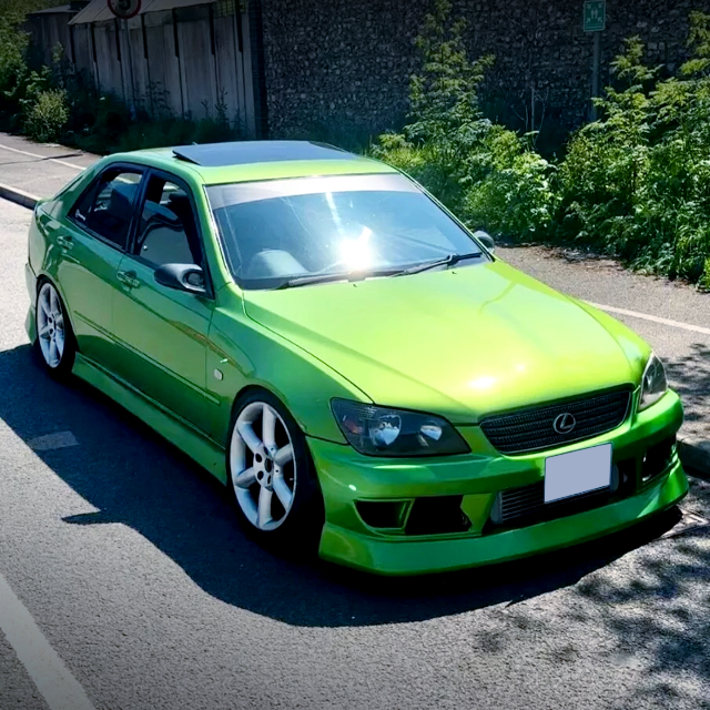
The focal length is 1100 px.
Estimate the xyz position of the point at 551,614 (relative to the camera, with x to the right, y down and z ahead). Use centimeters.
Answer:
(76, 100, 423)

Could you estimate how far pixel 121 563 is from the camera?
4.73 meters

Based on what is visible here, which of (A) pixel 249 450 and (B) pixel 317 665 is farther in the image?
(A) pixel 249 450

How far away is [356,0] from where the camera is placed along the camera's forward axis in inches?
819

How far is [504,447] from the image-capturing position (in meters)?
4.35

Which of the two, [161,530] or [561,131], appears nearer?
[161,530]

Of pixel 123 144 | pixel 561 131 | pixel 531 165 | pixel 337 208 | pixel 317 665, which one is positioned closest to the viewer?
pixel 317 665

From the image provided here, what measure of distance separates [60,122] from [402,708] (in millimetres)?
24053

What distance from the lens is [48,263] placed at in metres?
7.15

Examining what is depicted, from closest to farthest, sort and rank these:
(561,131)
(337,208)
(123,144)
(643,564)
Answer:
(643,564)
(337,208)
(561,131)
(123,144)

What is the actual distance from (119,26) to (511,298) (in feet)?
78.4

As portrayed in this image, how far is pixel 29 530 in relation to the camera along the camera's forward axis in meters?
5.10

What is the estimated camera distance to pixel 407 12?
19656mm

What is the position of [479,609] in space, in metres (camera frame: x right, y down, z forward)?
(0.49, 0.99, 4.28)

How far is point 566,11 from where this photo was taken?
16.6 meters

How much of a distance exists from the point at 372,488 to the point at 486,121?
964 centimetres

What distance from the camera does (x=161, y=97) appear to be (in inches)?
1027

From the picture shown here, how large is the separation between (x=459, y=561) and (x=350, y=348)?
101 centimetres

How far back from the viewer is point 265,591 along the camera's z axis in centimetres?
445

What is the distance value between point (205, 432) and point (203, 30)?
19890mm

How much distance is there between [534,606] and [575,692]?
2.01 feet

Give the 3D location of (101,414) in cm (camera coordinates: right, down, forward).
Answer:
(-153, 36, 665)

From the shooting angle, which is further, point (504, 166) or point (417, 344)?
point (504, 166)
